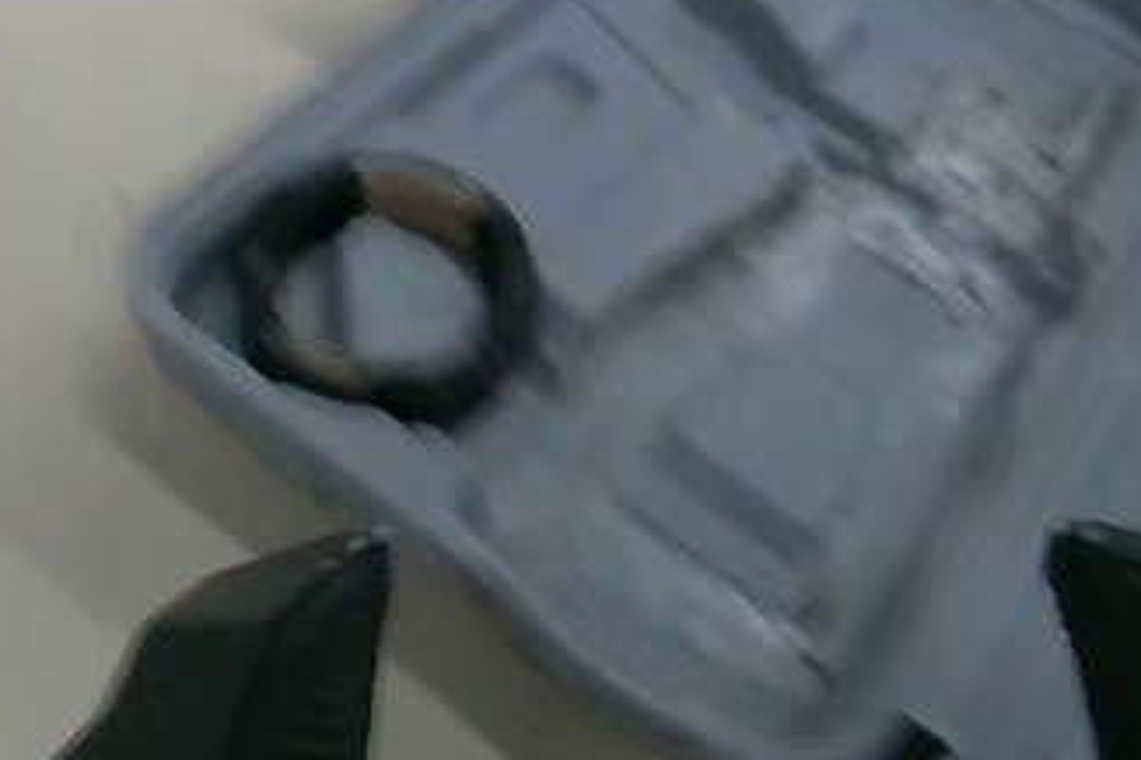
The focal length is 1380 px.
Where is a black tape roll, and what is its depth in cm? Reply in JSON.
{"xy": [425, 197], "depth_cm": 20.1}
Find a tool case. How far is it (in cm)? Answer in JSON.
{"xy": [953, 239], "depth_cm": 23.0}
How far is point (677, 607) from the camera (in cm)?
18.6
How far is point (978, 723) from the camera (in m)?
0.172
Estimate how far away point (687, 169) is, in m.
0.220
